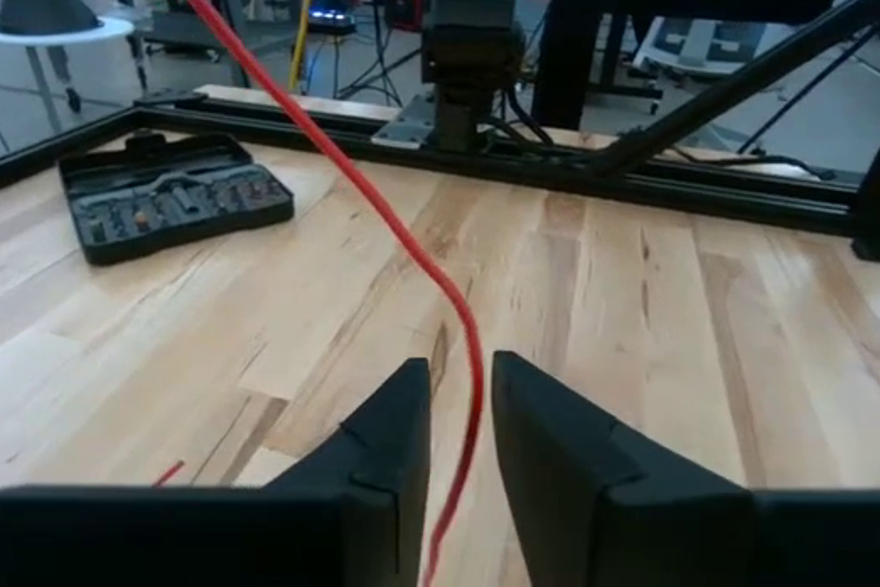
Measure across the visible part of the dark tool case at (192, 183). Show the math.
True span ≈ 15.4 cm
Edge pixels: (71, 213), (262, 166)
Apparent span = √((262 − 71)² + (213 − 166)²) = 197 px
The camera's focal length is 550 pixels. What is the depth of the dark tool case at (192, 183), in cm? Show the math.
Depth = focal length × true span / apparent span = 550 × 15.4 / 197 = 43.0 cm
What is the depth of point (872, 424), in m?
0.28
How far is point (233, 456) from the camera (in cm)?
25.6
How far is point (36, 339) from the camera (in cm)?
31.7
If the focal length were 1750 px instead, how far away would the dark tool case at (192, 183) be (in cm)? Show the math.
Depth = focal length × true span / apparent span = 1750 × 15.4 / 197 = 136.8 cm
